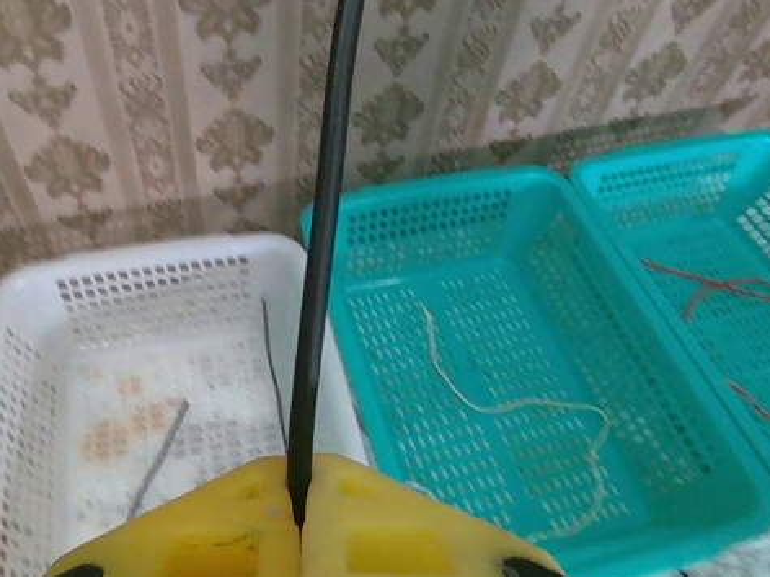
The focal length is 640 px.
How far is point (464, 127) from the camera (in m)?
0.616
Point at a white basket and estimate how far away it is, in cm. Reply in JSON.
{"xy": [101, 339], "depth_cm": 58.8}
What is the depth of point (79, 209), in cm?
56.7
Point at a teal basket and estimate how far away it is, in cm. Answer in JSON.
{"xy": [540, 313], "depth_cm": 62.9}
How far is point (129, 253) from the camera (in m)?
0.542
